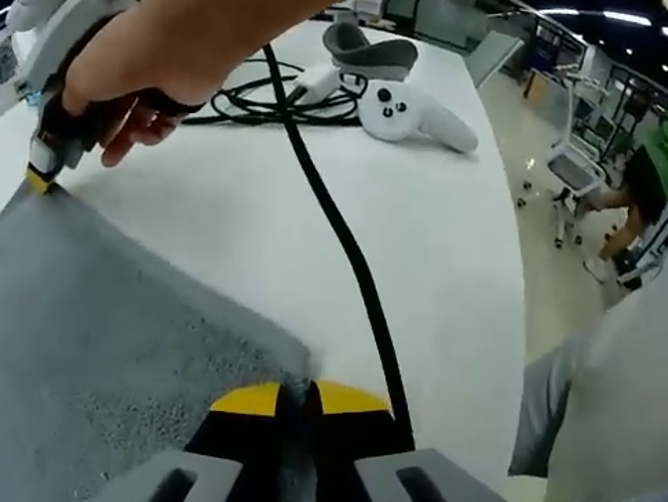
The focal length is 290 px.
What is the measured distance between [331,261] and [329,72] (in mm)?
251

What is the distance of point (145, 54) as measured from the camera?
0.080 meters

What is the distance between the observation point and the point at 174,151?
234mm

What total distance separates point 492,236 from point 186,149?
0.924ft

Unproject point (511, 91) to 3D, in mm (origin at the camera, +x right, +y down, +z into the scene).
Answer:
(3478, -3004, 4218)

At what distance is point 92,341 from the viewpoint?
0.361ft

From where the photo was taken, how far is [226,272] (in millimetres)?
161

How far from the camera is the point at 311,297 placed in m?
0.160

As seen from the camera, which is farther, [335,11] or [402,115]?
[335,11]

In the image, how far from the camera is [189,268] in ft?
0.521

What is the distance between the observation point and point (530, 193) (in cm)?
200.4

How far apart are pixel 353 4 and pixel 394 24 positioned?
97.5cm

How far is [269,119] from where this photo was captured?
0.276 m

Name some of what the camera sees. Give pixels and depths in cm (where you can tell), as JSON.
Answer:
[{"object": "white controller", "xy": [409, 115], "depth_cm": 26.5}, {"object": "black cable", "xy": [340, 239]}]

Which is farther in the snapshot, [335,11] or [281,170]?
[335,11]

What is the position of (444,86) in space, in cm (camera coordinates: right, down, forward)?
(23.1, -33.3, 49.8)

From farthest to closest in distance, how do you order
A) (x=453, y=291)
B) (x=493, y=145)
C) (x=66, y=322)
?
(x=493, y=145) > (x=453, y=291) > (x=66, y=322)

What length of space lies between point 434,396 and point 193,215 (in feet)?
0.615
